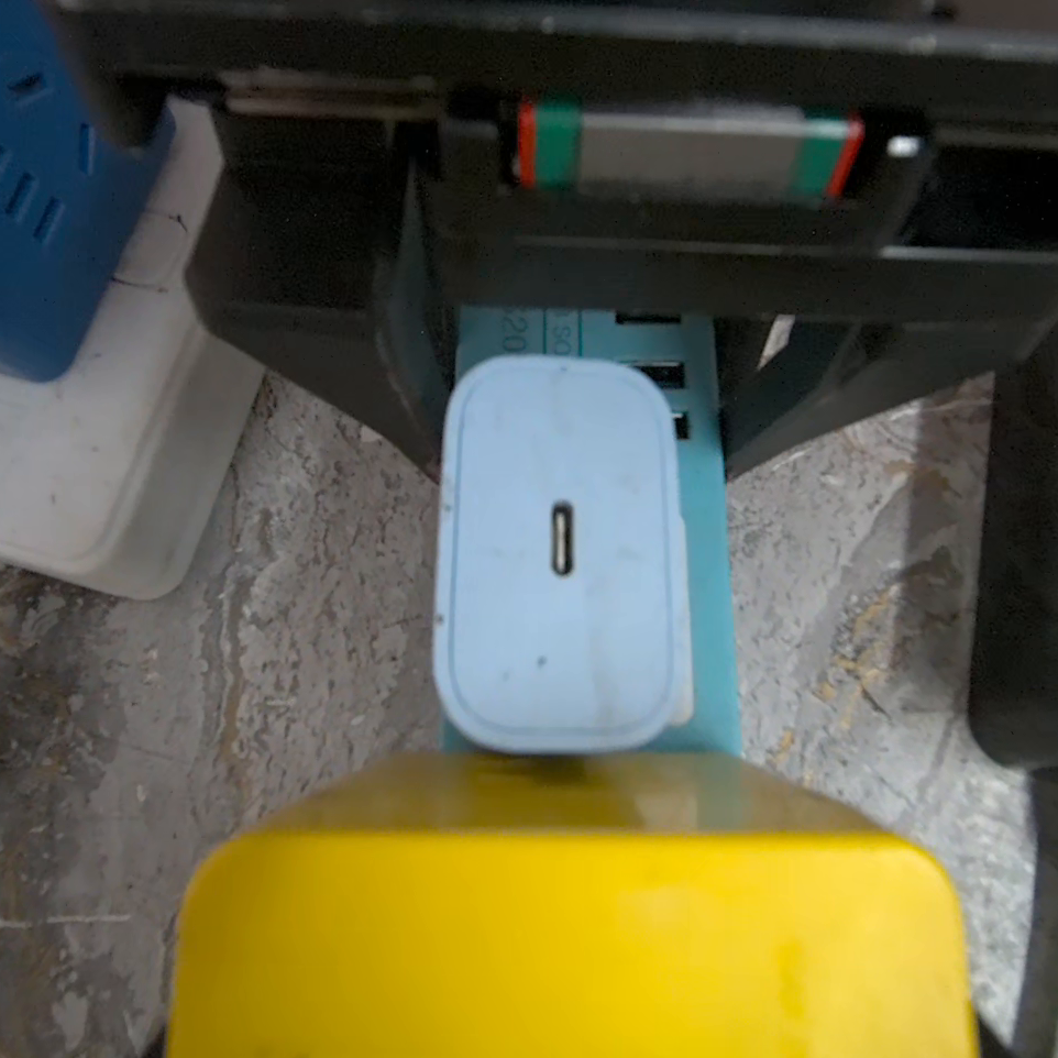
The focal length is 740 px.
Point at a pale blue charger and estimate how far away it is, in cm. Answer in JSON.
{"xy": [563, 559], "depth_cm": 8.3}
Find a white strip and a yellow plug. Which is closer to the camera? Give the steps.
White strip: pixel (19, 467), depth ≈ 13.4 cm
Yellow plug: pixel (569, 971), depth ≈ 4.8 cm
Depths: 4.8 < 13.4
Answer: yellow plug
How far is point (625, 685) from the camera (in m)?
0.079
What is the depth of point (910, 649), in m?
0.150
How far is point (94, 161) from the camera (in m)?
0.133
